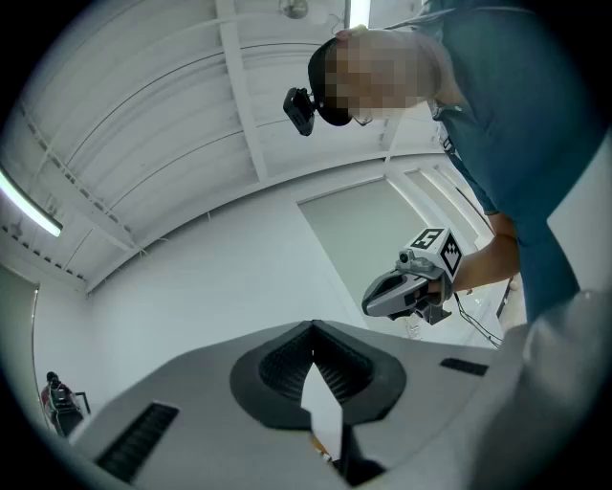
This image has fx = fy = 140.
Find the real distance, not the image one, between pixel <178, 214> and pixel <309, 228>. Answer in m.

1.41

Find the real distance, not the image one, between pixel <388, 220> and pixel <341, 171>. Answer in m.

0.86

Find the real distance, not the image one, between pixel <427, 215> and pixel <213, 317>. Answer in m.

2.62

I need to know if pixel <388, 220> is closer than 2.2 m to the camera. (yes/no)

yes

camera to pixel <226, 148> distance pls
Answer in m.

1.09

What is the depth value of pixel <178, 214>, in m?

1.23

